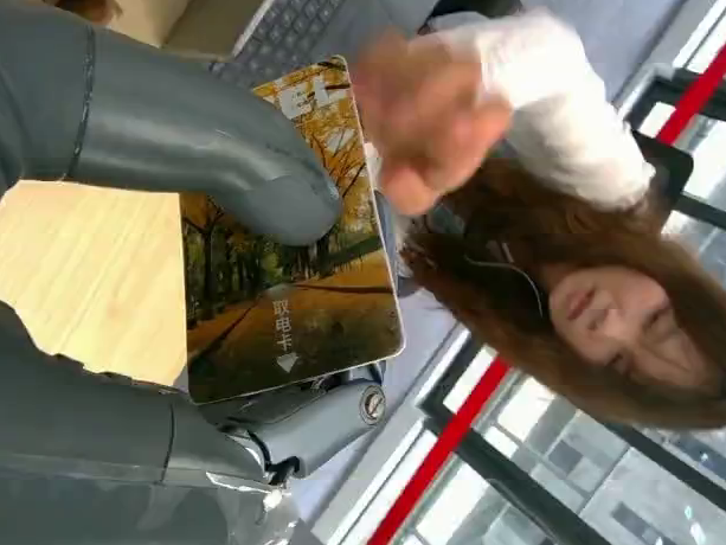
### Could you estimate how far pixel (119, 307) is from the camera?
0.541 m

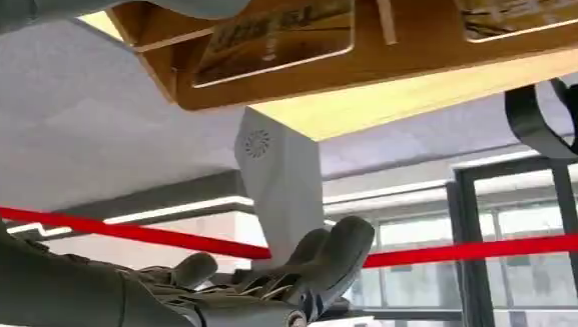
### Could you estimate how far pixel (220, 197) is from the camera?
3.078 m

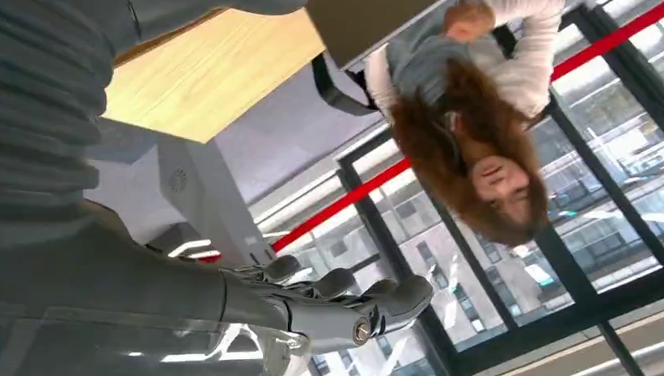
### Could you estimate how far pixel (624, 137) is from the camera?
2.697 m

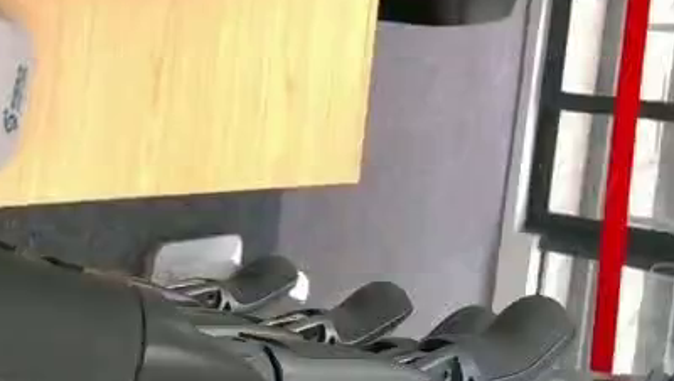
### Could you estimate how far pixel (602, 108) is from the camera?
3.215 m

